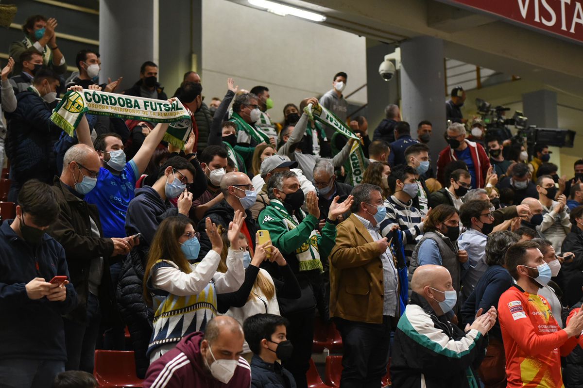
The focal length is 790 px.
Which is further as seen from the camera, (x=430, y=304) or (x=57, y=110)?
(x=57, y=110)

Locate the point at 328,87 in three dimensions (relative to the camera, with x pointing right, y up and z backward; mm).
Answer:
(894, 2612, -19328)

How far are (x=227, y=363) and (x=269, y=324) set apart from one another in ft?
2.37

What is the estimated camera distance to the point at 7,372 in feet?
12.9

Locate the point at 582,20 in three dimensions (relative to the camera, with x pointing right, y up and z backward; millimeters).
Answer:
(4663, 2785, -12711)

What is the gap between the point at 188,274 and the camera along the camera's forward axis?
445 cm

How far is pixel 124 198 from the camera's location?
569 centimetres

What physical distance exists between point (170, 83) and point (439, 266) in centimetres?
823

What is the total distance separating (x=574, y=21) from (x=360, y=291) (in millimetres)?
8566

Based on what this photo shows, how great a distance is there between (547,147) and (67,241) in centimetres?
1081

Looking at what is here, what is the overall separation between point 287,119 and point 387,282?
4.32 m

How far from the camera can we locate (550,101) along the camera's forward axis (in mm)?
18609

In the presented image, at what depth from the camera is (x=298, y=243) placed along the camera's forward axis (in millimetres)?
5555

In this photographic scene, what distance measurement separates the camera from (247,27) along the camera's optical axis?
18.0 metres

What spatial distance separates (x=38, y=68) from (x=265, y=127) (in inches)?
102

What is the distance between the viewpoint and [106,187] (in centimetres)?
556

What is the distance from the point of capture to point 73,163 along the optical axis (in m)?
5.04

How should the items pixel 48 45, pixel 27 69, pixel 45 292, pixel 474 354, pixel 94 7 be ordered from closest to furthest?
pixel 45 292 < pixel 474 354 < pixel 27 69 < pixel 48 45 < pixel 94 7

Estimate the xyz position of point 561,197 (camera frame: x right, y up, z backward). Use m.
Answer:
(2.89, -0.03, -8.48)

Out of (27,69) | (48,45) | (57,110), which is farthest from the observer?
(48,45)

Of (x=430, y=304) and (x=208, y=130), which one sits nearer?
(x=430, y=304)

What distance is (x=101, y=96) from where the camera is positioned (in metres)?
6.08
